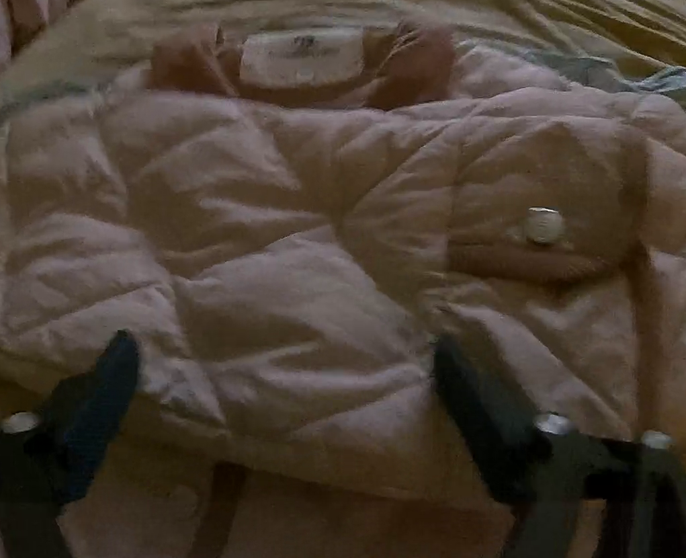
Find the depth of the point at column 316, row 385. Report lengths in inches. 4.8 in
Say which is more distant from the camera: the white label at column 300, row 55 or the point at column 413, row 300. The white label at column 300, row 55
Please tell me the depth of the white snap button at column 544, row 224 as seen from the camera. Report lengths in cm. 12.9 cm
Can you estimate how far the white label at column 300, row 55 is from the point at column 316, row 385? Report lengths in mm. 242 mm
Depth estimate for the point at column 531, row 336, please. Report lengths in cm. 11.6 cm
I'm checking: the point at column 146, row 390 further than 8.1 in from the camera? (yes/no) No
